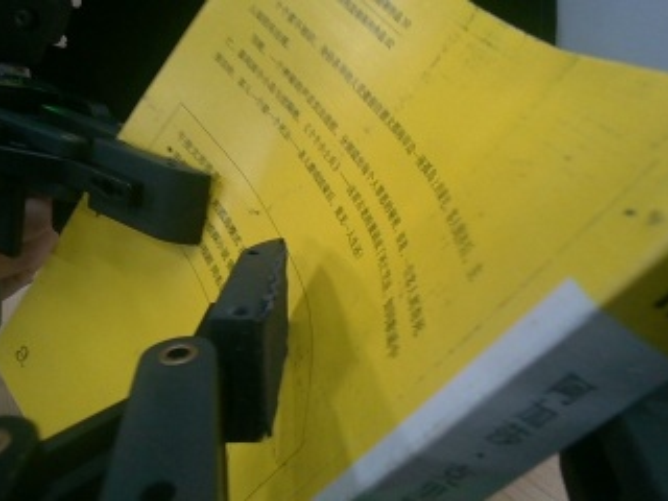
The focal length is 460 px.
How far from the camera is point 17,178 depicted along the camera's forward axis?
0.461 feet

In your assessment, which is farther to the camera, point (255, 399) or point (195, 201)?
point (195, 201)

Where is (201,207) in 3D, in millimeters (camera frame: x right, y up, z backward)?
(-41, 13, -139)

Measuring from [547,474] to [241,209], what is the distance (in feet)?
0.483

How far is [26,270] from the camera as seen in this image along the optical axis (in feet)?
0.668

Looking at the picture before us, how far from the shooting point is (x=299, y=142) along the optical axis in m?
0.128

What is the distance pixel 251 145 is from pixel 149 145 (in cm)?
4.1

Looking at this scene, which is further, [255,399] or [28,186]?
[28,186]

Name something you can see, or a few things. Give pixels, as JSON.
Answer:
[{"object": "book", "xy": [476, 209]}]

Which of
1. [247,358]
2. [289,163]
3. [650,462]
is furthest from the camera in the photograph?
[289,163]

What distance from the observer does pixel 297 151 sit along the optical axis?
0.419 feet

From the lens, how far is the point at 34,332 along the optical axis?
0.564ft

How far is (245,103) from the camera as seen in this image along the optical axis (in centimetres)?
13.8

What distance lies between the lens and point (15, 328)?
0.580 feet

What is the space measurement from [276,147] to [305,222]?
0.082 ft

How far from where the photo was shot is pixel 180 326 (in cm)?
14.3

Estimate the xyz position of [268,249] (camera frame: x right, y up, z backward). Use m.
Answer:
(-0.014, 0.000, -0.095)

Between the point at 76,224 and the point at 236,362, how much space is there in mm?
122
